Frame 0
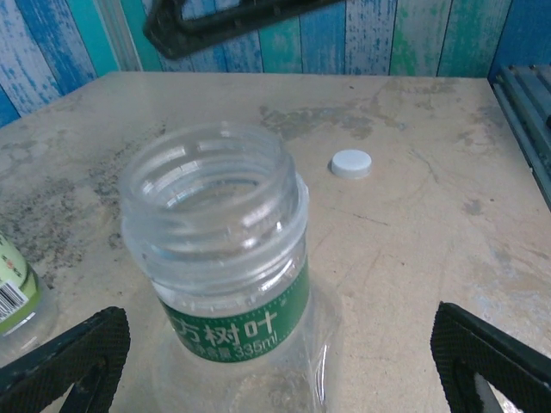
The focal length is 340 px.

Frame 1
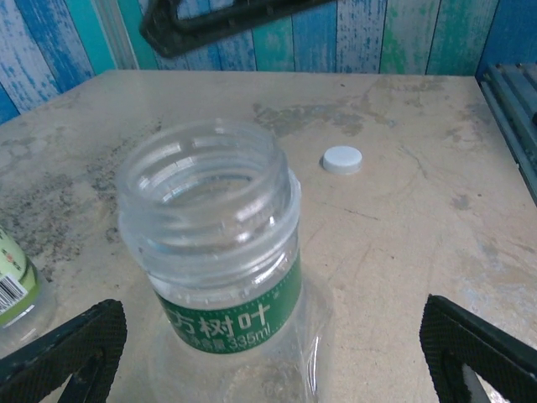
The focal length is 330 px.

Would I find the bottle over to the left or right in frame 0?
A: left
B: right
A
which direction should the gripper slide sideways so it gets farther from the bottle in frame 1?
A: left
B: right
B
